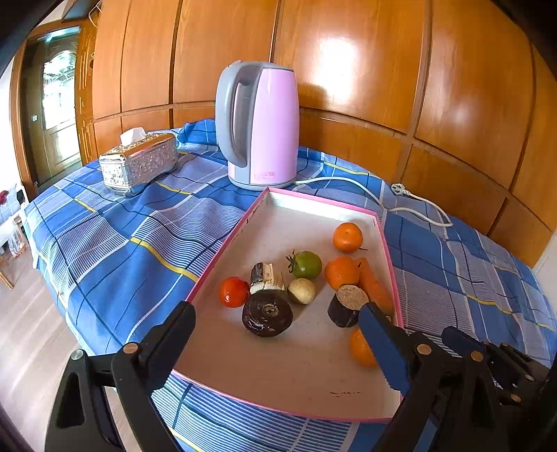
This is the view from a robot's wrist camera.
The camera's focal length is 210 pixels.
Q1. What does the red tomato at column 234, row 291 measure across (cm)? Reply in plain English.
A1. The red tomato at column 234, row 291 measures 2.9 cm across.

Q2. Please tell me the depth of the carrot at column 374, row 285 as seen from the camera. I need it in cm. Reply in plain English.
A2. The range from the camera to the carrot at column 374, row 285 is 20.0 cm.

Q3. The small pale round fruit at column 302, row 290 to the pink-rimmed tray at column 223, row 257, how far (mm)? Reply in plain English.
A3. The distance separating the small pale round fruit at column 302, row 290 and the pink-rimmed tray at column 223, row 257 is roughly 90 mm.

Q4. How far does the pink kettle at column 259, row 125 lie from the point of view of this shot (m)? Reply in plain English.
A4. The camera is separated from the pink kettle at column 259, row 125 by 0.319 m.

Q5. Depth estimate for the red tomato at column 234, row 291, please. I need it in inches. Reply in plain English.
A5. Measured from the camera, the red tomato at column 234, row 291 is 7.3 in away.

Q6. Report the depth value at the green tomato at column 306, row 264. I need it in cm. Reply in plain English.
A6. Looking through the camera, the green tomato at column 306, row 264 is about 21.7 cm away.

